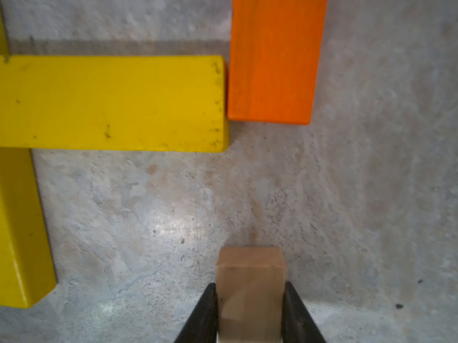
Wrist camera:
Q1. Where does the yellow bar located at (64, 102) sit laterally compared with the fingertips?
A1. Roughly 0.067m left.

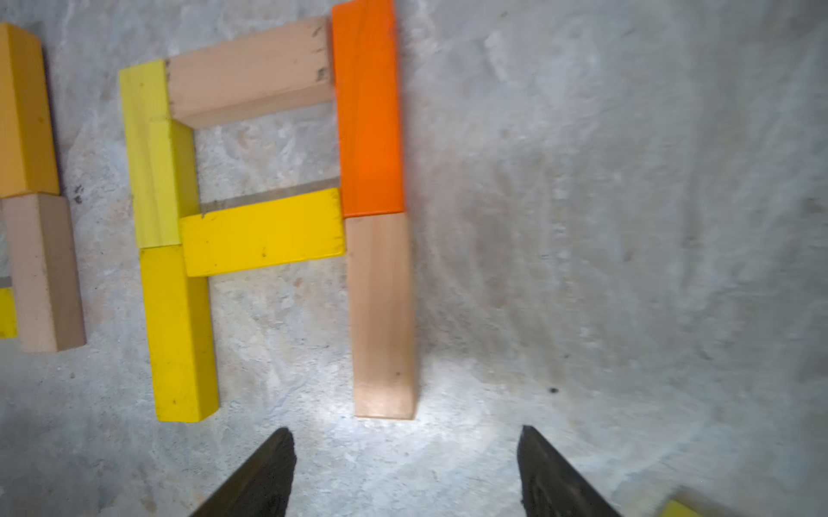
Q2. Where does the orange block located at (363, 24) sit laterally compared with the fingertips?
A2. Roughly 0.019m left.

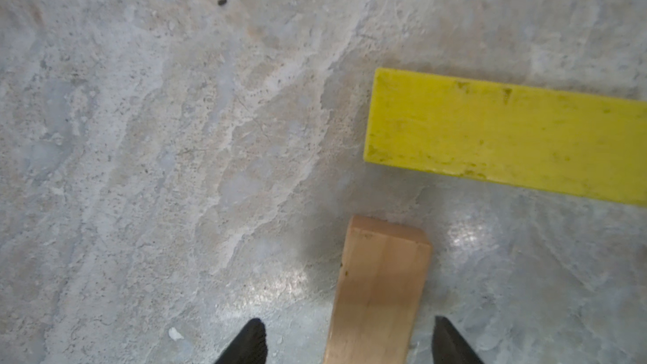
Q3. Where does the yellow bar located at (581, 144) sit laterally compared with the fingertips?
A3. Roughly 0.073m right.

